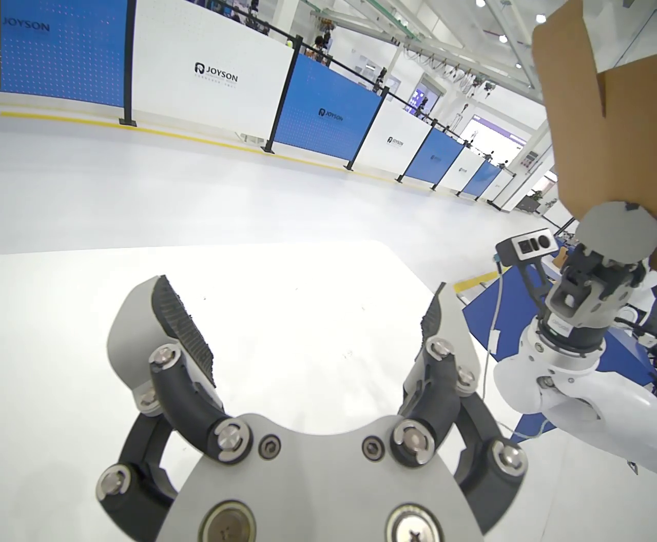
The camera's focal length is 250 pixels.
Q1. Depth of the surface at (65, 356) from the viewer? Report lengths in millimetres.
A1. It's roughly 263mm from the lens.

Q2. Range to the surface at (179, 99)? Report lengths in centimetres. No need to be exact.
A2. Depth: 216cm.

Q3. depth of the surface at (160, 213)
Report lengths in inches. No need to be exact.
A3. Close to 59in.

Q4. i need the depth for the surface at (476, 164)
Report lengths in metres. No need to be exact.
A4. Close to 5.02m.

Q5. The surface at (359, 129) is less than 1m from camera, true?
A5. No

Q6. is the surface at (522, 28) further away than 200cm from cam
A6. Yes

